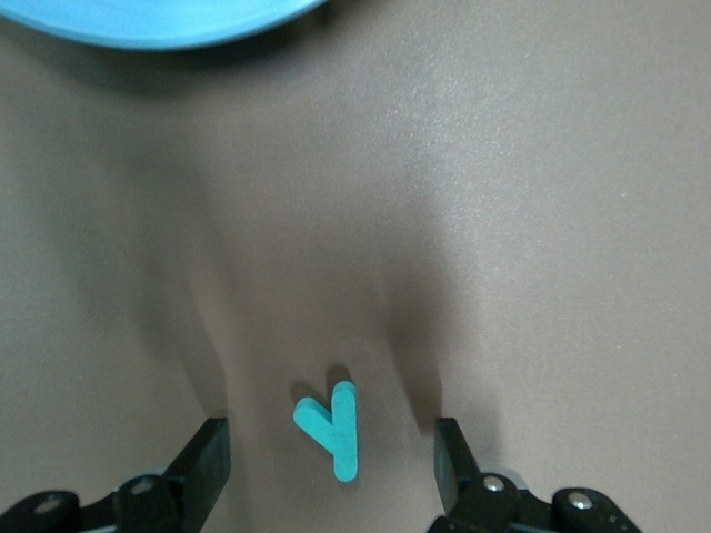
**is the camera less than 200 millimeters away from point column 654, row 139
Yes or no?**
Yes

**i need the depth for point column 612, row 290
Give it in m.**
0.147 meters

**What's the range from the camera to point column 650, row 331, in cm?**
14.8 centimeters

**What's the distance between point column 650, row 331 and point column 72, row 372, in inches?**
8.3 inches

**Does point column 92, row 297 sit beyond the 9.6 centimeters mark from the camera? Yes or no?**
Yes

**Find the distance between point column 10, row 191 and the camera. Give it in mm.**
153 millimeters

